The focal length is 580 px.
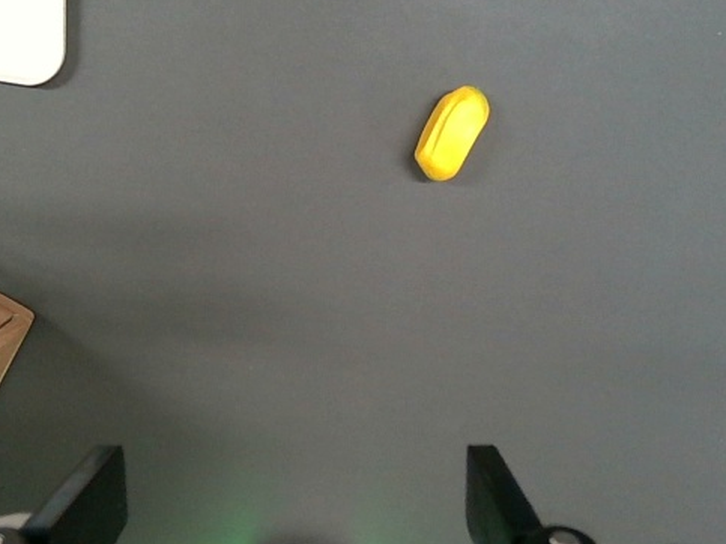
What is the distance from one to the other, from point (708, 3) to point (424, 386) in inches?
16.96

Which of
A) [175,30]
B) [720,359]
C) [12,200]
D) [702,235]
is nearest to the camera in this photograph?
[175,30]

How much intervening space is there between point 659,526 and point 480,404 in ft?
0.910

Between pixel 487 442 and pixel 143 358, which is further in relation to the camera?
pixel 487 442

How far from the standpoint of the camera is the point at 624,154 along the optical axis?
1.772ft

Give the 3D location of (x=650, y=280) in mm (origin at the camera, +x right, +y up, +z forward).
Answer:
(281, -8, 586)

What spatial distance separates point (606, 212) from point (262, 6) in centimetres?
36.5

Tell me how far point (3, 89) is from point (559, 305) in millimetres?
557

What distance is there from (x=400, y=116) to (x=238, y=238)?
18.7 centimetres

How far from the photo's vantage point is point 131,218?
1.741 ft

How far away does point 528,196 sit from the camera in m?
0.548

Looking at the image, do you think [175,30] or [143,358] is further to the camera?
[143,358]

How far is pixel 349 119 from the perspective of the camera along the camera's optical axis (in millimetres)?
513

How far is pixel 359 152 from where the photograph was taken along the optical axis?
0.524m

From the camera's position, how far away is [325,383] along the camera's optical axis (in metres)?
0.604

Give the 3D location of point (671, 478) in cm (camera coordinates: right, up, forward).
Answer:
(34.4, -23.2, 67.3)

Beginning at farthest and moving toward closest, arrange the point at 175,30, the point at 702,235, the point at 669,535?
the point at 669,535, the point at 702,235, the point at 175,30

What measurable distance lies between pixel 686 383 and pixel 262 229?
0.470 meters

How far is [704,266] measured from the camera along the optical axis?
585mm

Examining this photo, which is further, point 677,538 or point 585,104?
point 677,538

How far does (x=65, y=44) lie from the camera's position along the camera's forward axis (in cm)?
47.2

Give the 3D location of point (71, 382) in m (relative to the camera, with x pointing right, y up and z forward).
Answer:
(-0.304, -0.116, 0.586)

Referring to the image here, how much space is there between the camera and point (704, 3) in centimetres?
50.0
